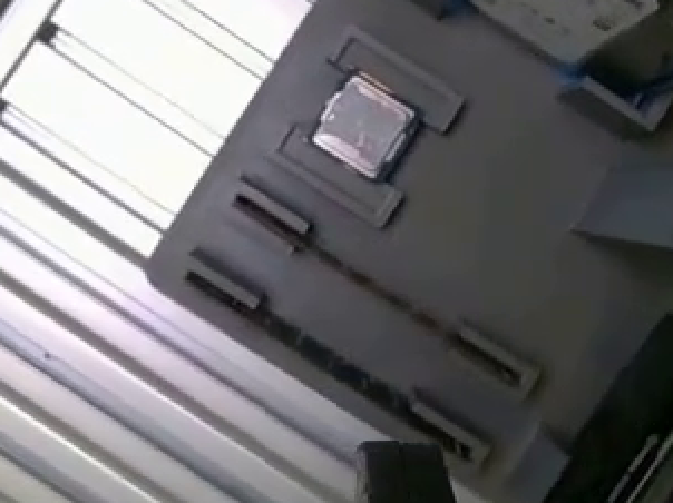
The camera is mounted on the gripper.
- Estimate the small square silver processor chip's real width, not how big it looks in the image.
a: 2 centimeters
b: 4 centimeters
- b
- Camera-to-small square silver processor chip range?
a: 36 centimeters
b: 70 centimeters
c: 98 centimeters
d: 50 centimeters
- a
